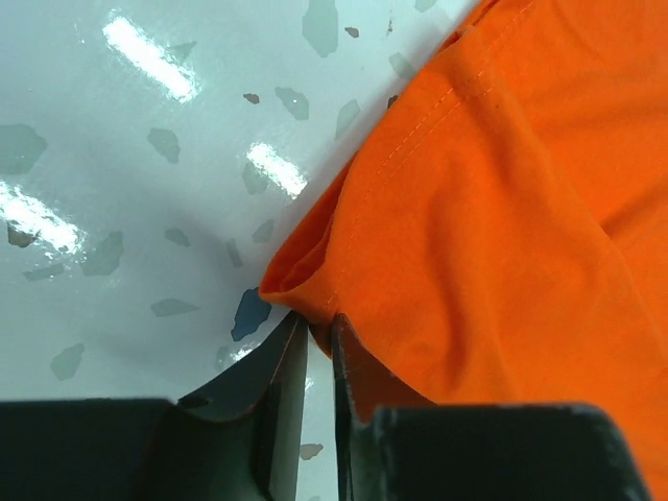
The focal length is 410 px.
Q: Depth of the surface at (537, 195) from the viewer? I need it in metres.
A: Roughly 0.169 m from the viewpoint.
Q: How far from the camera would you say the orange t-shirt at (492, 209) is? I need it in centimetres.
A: That's 16.9 cm.
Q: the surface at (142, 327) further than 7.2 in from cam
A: No
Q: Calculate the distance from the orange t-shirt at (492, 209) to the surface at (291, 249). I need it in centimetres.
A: They're about 8.5 cm apart.
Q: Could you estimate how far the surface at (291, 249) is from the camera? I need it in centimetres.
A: About 14.8 cm from the camera.
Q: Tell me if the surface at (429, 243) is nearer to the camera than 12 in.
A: Yes
